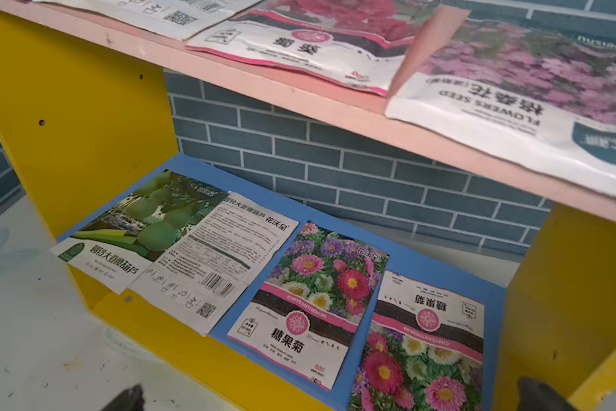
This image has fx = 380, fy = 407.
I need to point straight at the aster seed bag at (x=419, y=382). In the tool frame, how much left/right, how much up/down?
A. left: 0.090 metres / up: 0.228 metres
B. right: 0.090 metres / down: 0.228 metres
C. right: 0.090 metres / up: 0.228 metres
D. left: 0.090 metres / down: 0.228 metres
B. right: 0.090 metres / down: 0.228 metres
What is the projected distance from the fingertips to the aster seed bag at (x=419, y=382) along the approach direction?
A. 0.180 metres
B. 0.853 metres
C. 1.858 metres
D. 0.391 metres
A. 0.180 metres
